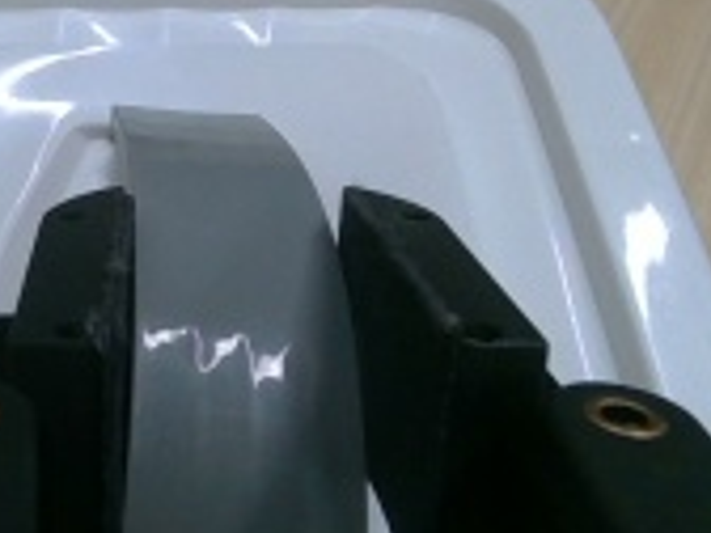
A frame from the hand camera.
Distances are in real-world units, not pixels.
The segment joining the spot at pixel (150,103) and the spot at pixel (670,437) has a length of 0.12 m.
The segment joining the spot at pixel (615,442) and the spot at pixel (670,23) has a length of 0.27 m.
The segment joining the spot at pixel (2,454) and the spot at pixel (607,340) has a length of 0.10 m.
